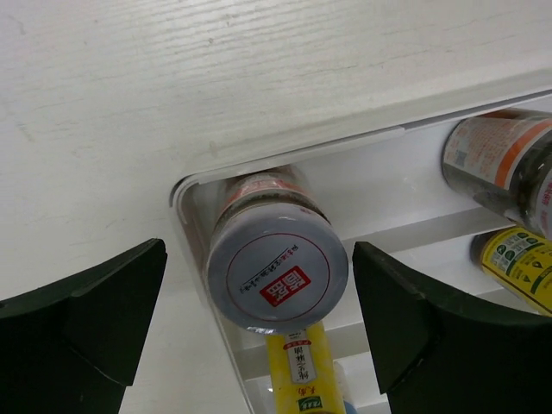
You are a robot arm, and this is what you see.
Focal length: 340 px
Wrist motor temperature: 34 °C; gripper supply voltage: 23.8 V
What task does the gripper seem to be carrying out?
Grasping a lidded jar
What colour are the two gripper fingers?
Black
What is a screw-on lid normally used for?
It closes a container to keep its contents in and fresh.
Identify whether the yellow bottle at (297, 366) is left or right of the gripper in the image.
Right
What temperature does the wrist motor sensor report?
34 °C
